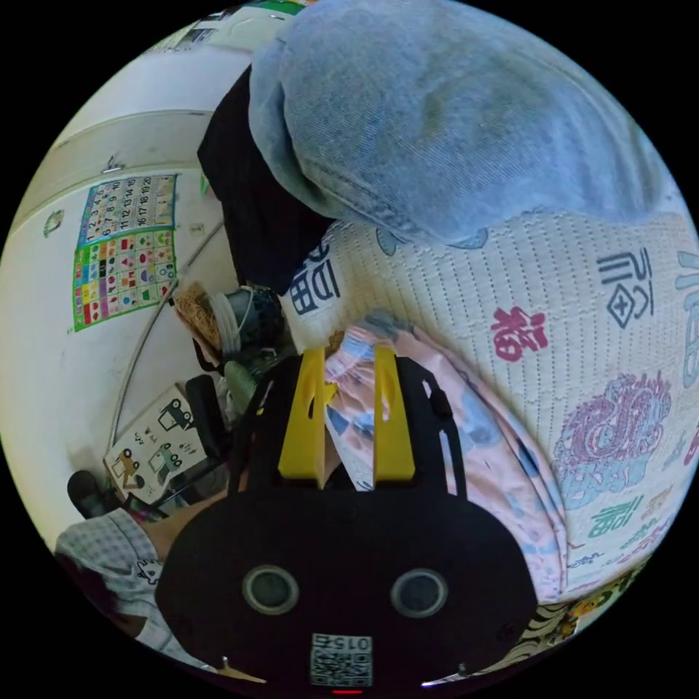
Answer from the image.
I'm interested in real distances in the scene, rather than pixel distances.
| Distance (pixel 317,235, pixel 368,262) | 0.07m. |
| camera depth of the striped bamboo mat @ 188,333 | Not in the image. |
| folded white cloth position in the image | Folded white cloth not visible. |
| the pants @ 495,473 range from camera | 0.15m. |
